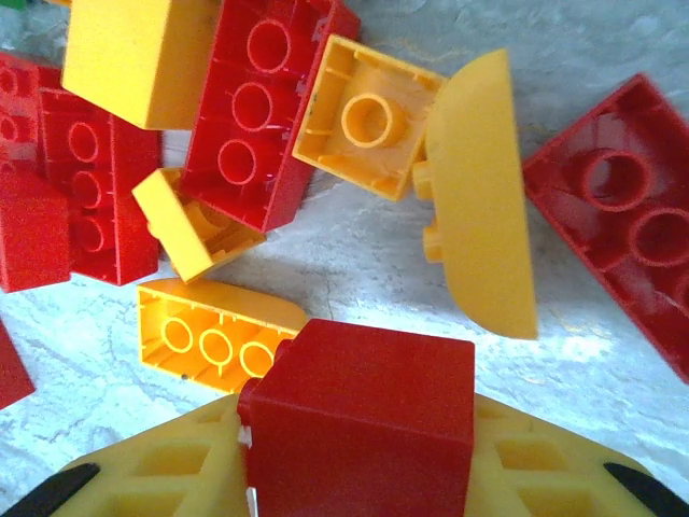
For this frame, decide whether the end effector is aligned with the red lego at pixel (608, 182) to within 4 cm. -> No
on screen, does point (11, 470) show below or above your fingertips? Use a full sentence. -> Point (11, 470) appears below the fingertips in the frame.
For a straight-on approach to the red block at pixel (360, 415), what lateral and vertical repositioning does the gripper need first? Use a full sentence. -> Centering the claw on the red block at pixel (360, 415) means moving it 0.1 cm to the right and 2.5 cm up.
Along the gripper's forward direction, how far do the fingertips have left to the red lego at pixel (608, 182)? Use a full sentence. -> In the gripper's forward direction, the gap from the tips to the red lego at pixel (608, 182) measures 3.6 cm.
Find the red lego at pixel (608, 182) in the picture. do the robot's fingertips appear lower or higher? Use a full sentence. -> In the picture, the robot's fingertips appear lower than the red lego at pixel (608, 182).
